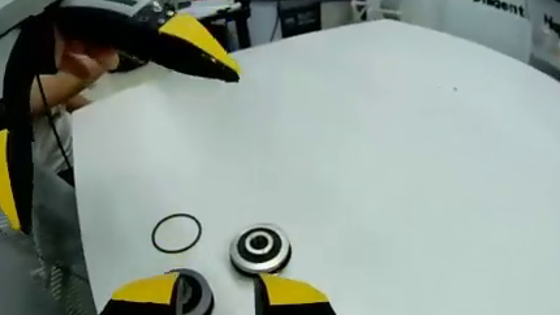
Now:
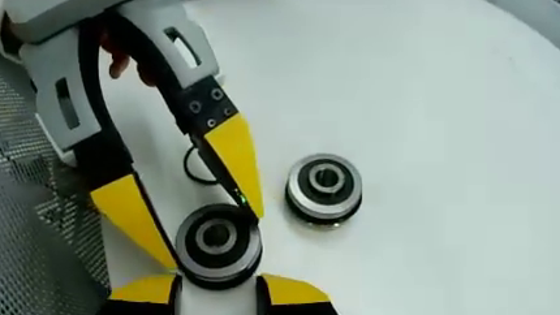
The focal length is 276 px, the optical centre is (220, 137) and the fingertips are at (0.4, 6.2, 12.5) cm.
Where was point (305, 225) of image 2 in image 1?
[248, 279]
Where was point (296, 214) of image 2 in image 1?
[239, 272]
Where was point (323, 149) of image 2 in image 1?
[263, 216]
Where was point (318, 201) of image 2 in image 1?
[255, 261]
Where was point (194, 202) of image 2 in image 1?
[161, 267]
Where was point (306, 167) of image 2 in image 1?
[245, 235]
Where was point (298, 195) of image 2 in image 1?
[239, 260]
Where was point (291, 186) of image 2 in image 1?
[232, 253]
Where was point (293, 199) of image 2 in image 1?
[236, 263]
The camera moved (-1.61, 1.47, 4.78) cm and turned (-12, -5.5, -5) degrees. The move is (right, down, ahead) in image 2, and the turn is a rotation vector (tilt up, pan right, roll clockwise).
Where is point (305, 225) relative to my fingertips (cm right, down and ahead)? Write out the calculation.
In image 1: (248, 279)
Lens distortion: too large to triangulate
Estimated depth ~ 14.0 cm
Right of the camera ~ 4.6 cm
Down from the camera ~ 4.8 cm
From the fingertips = (right, down, depth) - fingertips = (4.6, 4.8, 14.0) - (0.4, 6.2, 12.5) = (4.2, -1.4, 1.5) cm
If I closed now, would that point be between the fingertips? maybe
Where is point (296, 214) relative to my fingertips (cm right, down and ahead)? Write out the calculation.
In image 1: (239, 272)
Lens distortion: large, but it mostly cancels out here
With the camera's turn undone = (239, 272) rotated by (12, 5.5, 5) degrees = (255, 209)
Shift in x = 255 - 296 = -41 px
Pixels from centre = 255 - 220 = 35 px
Depth = (focal length * move right - pixels from centre * move ahead) / shift = (276 * (-1.61) - 35 * 4.78) / (-41) = (-444.36 - 167.3) / (-41) = -611.66 / (-41) = 14.9 cm
Right of the camera ~ 4.3 cm
Down from the camera ~ 4.4 cm
From the fingertips = (right, down, depth) - fingertips = (4.3, 4.4, 14.9) - (0.4, 6.2, 12.5) = (3.9, -1.8, 2.4) cm
If I closed now, would that point be between the fingertips? no
